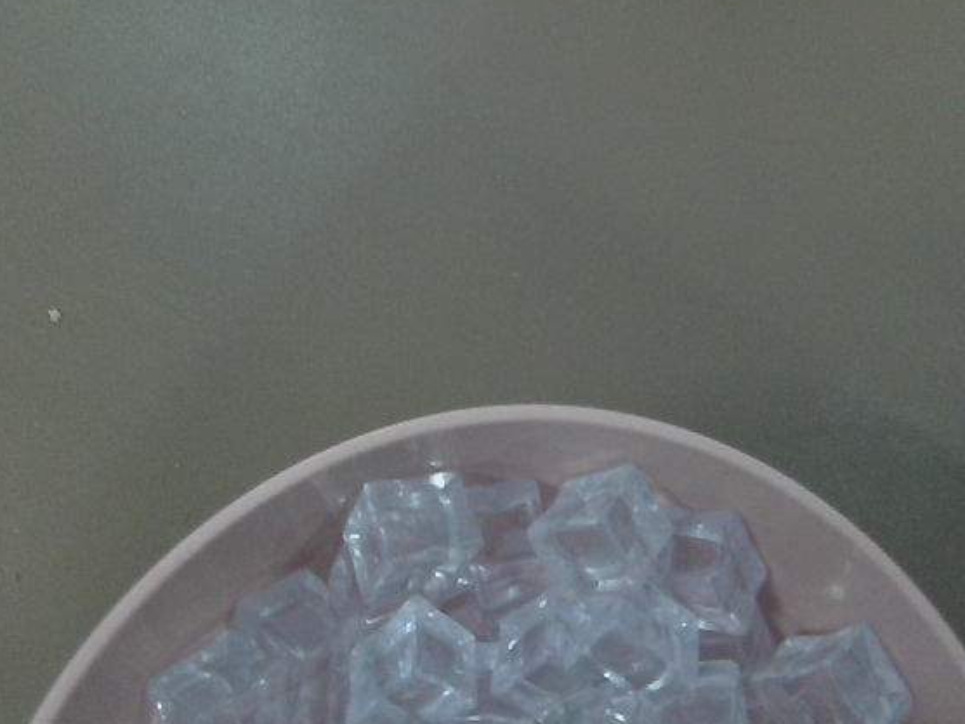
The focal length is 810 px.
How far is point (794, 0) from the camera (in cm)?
34.1
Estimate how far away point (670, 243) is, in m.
0.298
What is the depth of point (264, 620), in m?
0.176
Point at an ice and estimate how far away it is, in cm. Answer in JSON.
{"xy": [603, 530], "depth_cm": 18.6}
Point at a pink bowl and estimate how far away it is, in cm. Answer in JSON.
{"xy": [835, 579], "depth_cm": 19.7}
